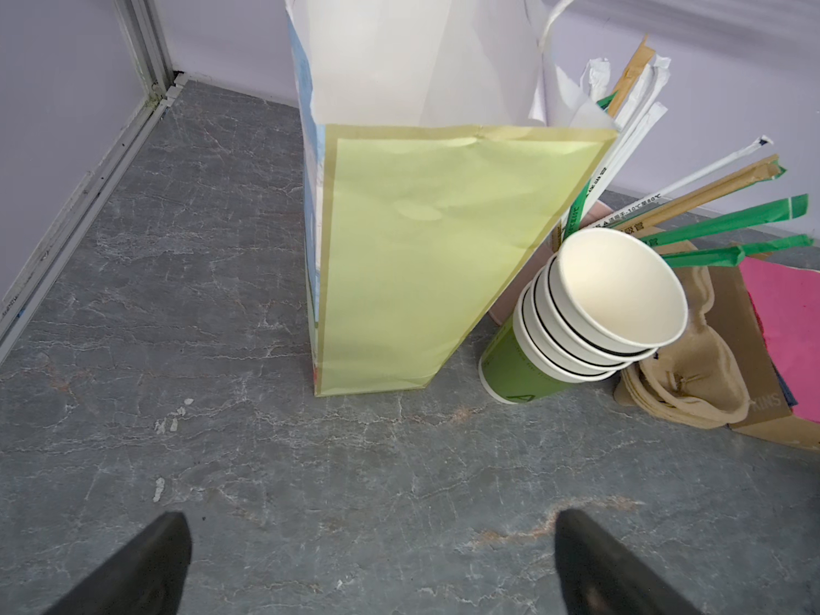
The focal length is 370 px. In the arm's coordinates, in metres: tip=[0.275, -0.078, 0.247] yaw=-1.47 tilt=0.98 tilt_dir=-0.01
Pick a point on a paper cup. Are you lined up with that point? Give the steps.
Paper cup: at (615, 289)
Where the gripper would land if lowered vertically: (313, 544)
Offset right in the image ≈ 0.211 m
Offset up in the image ≈ 0.156 m
Image right, in the arm's axes = (cos(yaw), sin(yaw)) = (cos(-1.47), sin(-1.47)) = (0.101, -0.995)
Image up, in the arm's axes = (-sin(yaw), cos(yaw)) = (0.995, 0.101)
Move = offset right * image right + offset up * image up = 0.211 * (0.101, -0.995) + 0.156 * (0.995, 0.101) = (0.177, -0.194) m
Target = tip + move = (0.275, -0.078) + (0.177, -0.194) = (0.452, -0.272) m
Distance to move = sqrt(0.177^2 + (-0.194)^2) = 0.263 m
Lined up (within 0.02 m)? 0.263 >= 0.02, so no
